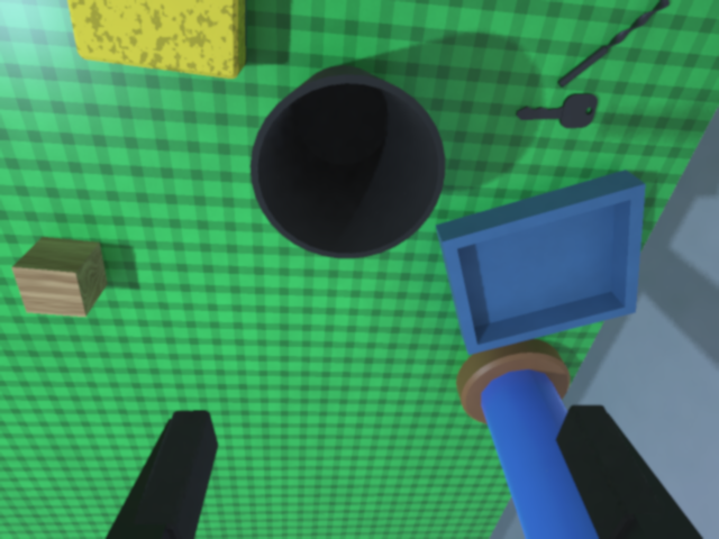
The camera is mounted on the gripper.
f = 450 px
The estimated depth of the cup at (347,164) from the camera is 26cm.
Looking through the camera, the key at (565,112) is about 26cm away.
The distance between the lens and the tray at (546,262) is 32cm.
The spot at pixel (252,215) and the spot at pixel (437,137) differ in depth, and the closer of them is the spot at pixel (437,137).
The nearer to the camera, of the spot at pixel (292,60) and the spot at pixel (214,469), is the spot at pixel (292,60).
